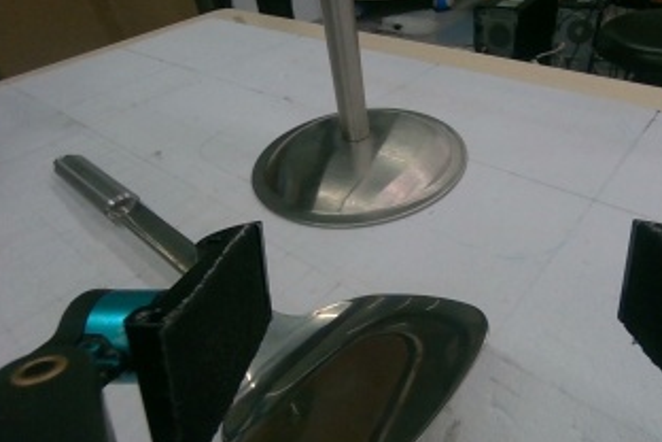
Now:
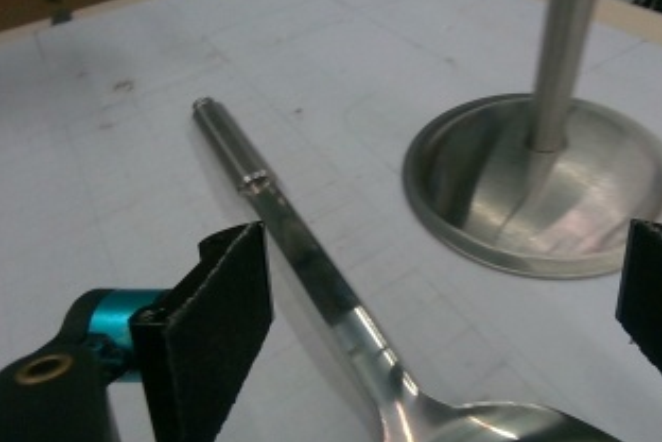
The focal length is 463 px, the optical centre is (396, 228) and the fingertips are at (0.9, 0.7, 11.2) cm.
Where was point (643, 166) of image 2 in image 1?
[439, 143]
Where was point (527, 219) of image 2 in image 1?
[357, 190]
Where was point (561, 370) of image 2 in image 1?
[381, 278]
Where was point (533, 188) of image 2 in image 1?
[359, 169]
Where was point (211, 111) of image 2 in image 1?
[72, 162]
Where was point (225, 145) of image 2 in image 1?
[91, 184]
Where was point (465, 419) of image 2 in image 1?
[313, 320]
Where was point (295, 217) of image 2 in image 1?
[162, 221]
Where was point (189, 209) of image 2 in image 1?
[60, 241]
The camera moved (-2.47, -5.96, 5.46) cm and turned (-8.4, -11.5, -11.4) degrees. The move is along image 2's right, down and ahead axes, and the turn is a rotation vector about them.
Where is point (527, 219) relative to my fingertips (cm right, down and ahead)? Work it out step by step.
Match in image 1: (357, 190)
Lens distortion: small
Corrected for the turn = (357, 190) rotated by (8.4, 11.5, 11.4) degrees = (465, 122)
Parallax in y = 122 - 219 = -97 px
Pixels from centre = 122 - 228 = -106 px
Depth = (focal length * move down - pixels from centre * move ahead) / parallax = (463 * (-5.96) - (-106) * 5.46) / (-97) = (-2759.48 - (-578.76)) / (-97) = -2180.72 / (-97) = 22.5 cm
Right of the camera = (x - centre x) * depth / focal length = (527 - 396) * 22.5 / 463 = 6.4 cm
Down from the camera = (y - centre y) * depth / focal length = (219 - 228) * 22.5 / 463 = -0.4 cm
Offset = (right, down, depth) - fingertips = (6.4, -0.4, 22.5) - (0.9, 0.7, 11.2) = (5.5, -1.1, 11.3) cm
Is that point where the fingertips would close? no
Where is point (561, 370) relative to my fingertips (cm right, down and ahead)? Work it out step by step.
Match in image 1: (381, 278)
Lens distortion: small
Corrected for the turn = (381, 278) rotated by (8.4, 11.5, 11.4) degrees = (471, 216)
Parallax in y = 216 - 370 = -154 px
Pixels from centre = 216 - 228 = -12 px
Depth = (focal length * move down - pixels from centre * move ahead) / parallax = (463 * (-5.96) - (-12) * 5.46) / (-154) = (-2759.48 - (-65.52)) / (-154) = -2693.96 / (-154) = 17.5 cm
Right of the camera = (x - centre x) * depth / focal length = (561 - 396) * 17.5 / 463 = 6.2 cm
Down from the camera = (y - centre y) * depth / focal length = (370 - 228) * 17.5 / 463 = 5.4 cm
Offset = (right, down, depth) - fingertips = (6.2, 5.4, 17.5) - (0.9, 0.7, 11.2) = (5.3, 4.7, 6.3) cm
Is that point where the fingertips would close? no
